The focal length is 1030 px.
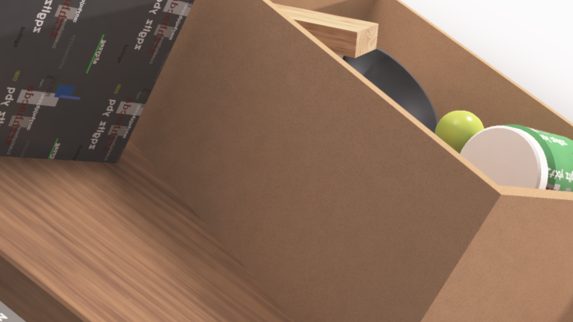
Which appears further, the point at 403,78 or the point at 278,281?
the point at 403,78

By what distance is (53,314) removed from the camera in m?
0.624

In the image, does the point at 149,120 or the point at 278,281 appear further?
the point at 149,120

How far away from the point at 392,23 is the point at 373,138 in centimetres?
38.5

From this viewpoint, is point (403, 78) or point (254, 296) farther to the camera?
point (403, 78)

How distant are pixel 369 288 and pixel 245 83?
0.192m

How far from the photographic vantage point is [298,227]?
0.734 m

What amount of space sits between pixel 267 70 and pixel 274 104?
28 mm

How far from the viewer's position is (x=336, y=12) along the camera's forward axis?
3.420 feet

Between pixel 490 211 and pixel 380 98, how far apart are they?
0.114 m

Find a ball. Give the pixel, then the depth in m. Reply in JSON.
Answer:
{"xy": [458, 129], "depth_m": 0.867}

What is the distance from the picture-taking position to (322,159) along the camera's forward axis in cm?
72.3

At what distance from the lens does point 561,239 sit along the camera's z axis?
71.6 centimetres

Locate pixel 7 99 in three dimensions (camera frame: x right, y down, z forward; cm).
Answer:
(-19.4, -4.3, 71.4)

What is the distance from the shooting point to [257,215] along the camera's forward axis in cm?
76.3

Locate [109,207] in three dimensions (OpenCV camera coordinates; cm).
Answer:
(-12.9, 3.4, 75.0)

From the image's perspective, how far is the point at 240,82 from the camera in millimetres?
785

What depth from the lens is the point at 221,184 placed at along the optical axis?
792 mm
